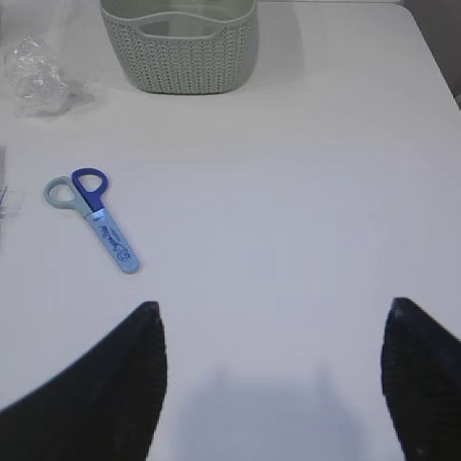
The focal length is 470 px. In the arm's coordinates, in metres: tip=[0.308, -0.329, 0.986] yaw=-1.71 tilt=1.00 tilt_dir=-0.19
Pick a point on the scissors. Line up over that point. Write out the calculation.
Scissors: pixel (86, 202)
Spot straight below the gripper: (239, 442)
Gap right in the picture ≈ -0.135 m
Gap up in the picture ≈ 0.192 m
Picture right, in the arm's axes = (cos(yaw), sin(yaw)) = (cos(-1.71), sin(-1.71)) = (-0.139, -0.990)
Picture up, in the arm's axes = (-sin(yaw), cos(yaw)) = (0.990, -0.139)
Move = gap right · picture right + gap up · picture up = -0.135 · (-0.139, -0.990) + 0.192 · (0.990, -0.139) = (0.209, 0.107) m
Goal = tip + move = (0.308, -0.329) + (0.209, 0.107) = (0.517, -0.222) m
Distance to move = √(0.209² + 0.107²) = 0.235 m
Lined up before moving (within 0.02 m)? 0.235 ≥ 0.02, so no
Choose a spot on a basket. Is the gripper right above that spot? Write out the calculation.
Basket: pixel (174, 46)
Spot straight below the gripper: (239, 442)
Gap right in the picture ≈ -0.070 m
Gap up in the picture ≈ 0.341 m
Picture right, in the arm's axes = (cos(yaw), sin(yaw)) = (cos(-1.71), sin(-1.71)) = (-0.139, -0.990)
Picture up, in the arm's axes = (-sin(yaw), cos(yaw)) = (0.990, -0.139)
Move = gap right · picture right + gap up · picture up = -0.070 · (-0.139, -0.990) + 0.341 · (0.990, -0.139) = (0.347, 0.022) m
Goal = tip + move = (0.308, -0.329) + (0.347, 0.022) = (0.655, -0.307) m
Distance to move = √(0.347² + 0.022²) = 0.348 m
Lined up (within 0.02 m)? 0.348 ≥ 0.02, so no
